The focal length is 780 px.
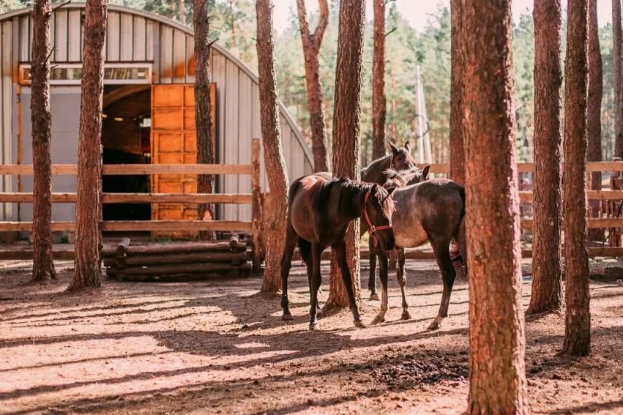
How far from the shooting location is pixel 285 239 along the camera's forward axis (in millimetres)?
10696

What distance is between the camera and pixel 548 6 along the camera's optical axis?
8.88 m

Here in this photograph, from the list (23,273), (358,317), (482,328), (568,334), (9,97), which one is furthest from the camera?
(9,97)

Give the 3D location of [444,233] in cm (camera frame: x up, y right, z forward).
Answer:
(-31, 159, 925)

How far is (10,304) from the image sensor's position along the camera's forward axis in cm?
1074

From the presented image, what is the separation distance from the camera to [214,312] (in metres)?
10.2

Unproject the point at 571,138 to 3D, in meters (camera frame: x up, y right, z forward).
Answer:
(0.61, 2.32, 6.88)

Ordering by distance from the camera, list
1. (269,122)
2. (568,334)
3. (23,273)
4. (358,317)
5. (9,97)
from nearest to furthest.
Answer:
1. (568,334)
2. (358,317)
3. (269,122)
4. (23,273)
5. (9,97)

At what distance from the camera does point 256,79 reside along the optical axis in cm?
2038

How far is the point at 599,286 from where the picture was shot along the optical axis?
12.1 meters

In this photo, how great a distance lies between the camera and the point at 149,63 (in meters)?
20.4

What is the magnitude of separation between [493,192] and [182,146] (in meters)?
16.6

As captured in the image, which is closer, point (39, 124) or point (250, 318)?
point (250, 318)

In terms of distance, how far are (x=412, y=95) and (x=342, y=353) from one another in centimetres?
5631

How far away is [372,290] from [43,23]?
6594 mm

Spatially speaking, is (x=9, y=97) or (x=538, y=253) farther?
(x=9, y=97)

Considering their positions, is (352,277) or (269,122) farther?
(269,122)

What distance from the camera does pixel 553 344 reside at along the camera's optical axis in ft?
24.8

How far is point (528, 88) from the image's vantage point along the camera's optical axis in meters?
66.5

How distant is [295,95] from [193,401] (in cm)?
5975

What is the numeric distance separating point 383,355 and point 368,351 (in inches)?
10.6

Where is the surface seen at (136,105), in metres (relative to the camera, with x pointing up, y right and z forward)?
(3.35, -5.71, 25.57)

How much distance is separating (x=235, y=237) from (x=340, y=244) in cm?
495
